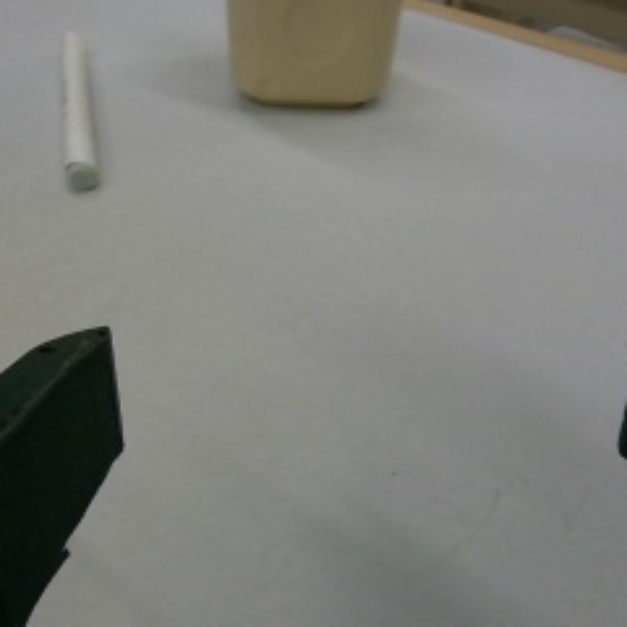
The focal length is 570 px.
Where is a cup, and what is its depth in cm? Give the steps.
Pixel: (312, 45)
Endpoints: (231, 53), (393, 53)
Span in pixels = 393 - 231 = 162 px
Actual span ≈ 7.8 cm
Distance from the camera = focal length · actual span / span in pixels = 570 · 7.8 / 162 = 27.4 cm
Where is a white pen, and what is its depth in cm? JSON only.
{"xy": [82, 171], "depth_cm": 22.8}
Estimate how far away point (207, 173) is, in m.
0.248
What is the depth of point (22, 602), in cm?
6.5
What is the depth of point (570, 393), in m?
0.172
